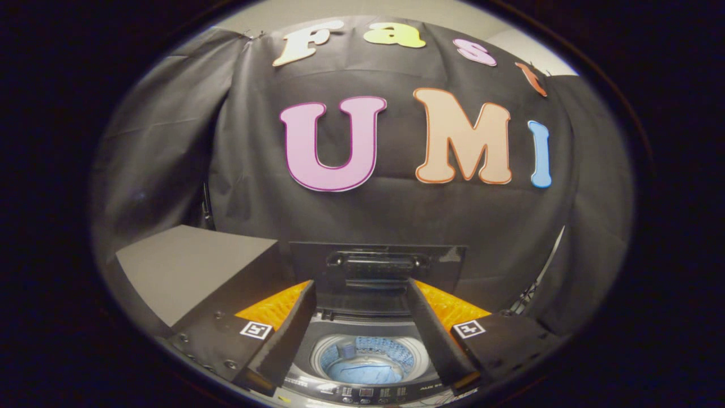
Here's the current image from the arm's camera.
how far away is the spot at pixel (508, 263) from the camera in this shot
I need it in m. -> 0.52 m.
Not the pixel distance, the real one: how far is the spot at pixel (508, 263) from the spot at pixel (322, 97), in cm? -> 89 cm.
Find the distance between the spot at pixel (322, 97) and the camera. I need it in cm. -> 42 cm.
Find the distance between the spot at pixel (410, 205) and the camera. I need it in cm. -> 49 cm.
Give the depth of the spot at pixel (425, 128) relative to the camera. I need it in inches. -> 17 in.
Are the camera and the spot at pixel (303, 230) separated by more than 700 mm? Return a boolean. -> False
